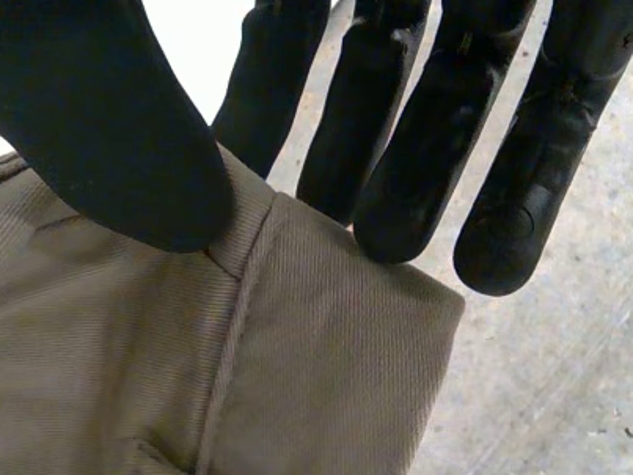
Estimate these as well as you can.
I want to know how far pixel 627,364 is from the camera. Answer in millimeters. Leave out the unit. 619
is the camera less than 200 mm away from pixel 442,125 yes
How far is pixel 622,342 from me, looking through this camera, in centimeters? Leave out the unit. 62.8
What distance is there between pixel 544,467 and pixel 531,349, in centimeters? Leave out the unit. 12.1
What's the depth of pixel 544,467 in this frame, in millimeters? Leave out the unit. 609
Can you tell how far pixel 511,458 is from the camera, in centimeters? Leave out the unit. 62.4
